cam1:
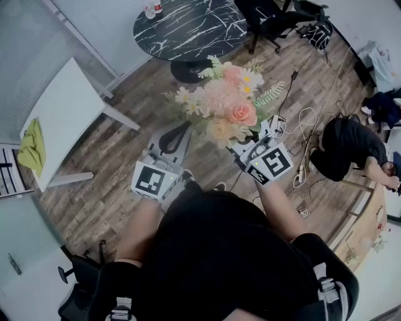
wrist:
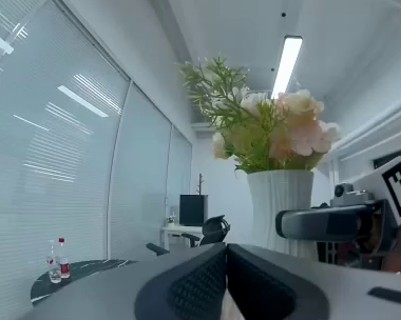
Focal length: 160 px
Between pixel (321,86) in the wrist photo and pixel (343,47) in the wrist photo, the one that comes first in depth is pixel (343,47) in the wrist photo.
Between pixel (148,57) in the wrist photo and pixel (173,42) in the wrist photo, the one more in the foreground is pixel (148,57) in the wrist photo.
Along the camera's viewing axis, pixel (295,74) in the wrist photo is 2.45 m out.
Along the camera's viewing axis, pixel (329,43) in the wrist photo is 1.64 m out.
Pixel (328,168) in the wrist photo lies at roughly 2.86 m from the camera.
